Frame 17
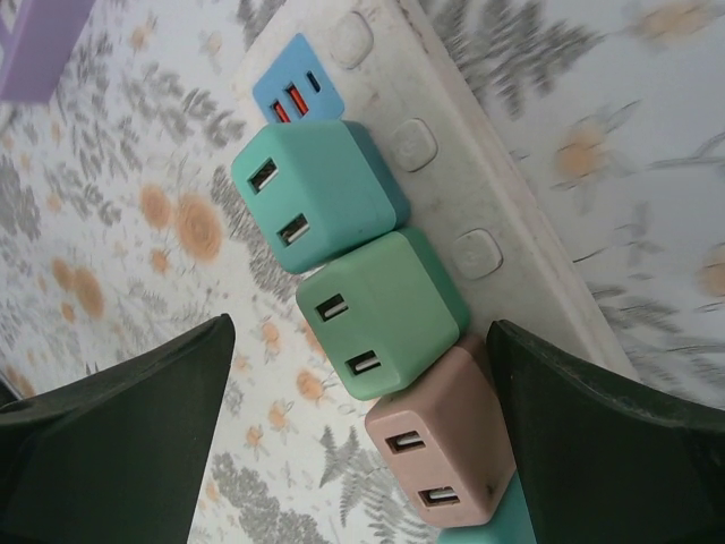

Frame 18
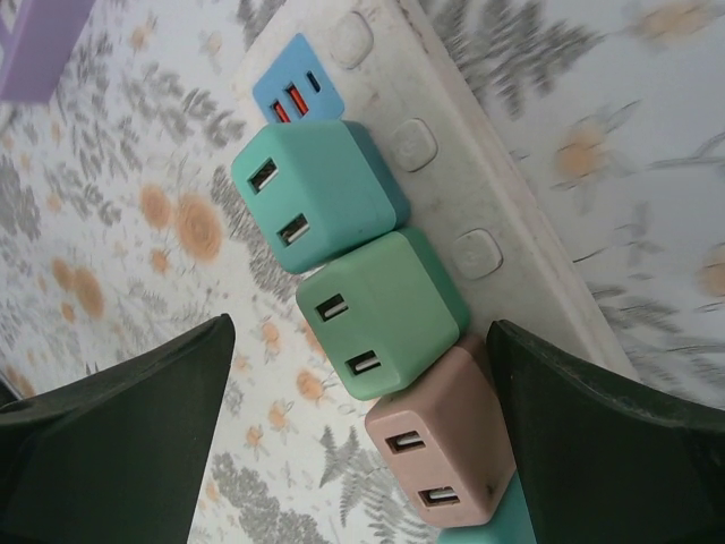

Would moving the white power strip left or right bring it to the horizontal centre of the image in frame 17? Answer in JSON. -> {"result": "left"}
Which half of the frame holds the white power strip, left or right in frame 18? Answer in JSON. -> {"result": "right"}
